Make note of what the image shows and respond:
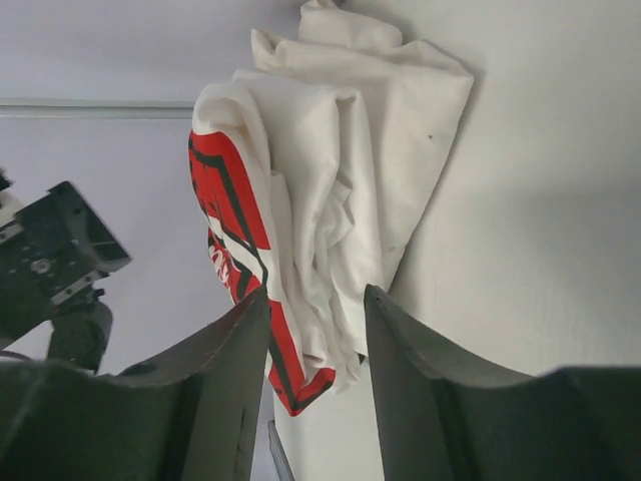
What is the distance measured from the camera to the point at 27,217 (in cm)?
36.7

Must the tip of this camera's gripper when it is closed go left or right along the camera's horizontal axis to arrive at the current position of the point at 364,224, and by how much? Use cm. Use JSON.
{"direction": "right", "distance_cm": 2.9}

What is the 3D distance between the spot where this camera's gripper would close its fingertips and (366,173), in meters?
0.089

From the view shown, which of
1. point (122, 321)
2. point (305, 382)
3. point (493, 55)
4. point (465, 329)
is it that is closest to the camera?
point (493, 55)

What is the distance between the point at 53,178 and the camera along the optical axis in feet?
2.360

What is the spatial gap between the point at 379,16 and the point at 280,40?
0.268 ft

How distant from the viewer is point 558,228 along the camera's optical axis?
154mm

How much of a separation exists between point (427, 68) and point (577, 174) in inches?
3.54

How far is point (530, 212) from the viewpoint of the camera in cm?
16.6

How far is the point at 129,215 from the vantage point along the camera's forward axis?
0.776 m

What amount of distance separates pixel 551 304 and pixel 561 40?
0.103 m

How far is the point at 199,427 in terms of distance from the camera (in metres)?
0.067

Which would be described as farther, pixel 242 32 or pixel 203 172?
pixel 242 32

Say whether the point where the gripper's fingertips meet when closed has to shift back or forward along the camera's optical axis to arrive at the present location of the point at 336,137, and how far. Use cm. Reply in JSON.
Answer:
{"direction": "forward", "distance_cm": 5.3}

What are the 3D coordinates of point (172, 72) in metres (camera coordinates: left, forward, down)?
(0.208, 0.563, -0.246)

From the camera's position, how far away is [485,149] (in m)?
0.186

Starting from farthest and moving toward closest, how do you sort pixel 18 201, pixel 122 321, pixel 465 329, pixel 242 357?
1. pixel 122 321
2. pixel 18 201
3. pixel 465 329
4. pixel 242 357

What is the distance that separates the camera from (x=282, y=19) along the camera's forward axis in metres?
0.378

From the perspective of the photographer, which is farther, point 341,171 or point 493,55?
point 341,171

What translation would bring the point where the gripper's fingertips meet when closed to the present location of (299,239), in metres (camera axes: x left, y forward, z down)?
(0.009, 0.080, -0.019)

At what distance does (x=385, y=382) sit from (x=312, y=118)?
143mm

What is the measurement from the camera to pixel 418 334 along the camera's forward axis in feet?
0.306

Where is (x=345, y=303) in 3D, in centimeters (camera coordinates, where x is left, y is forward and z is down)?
(-1.8, 25.2, 3.9)

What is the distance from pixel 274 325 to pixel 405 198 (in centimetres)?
10.7

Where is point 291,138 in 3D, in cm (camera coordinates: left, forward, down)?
(1.4, 22.1, -5.9)

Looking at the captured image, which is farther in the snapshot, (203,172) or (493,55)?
(203,172)

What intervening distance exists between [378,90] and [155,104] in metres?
0.659
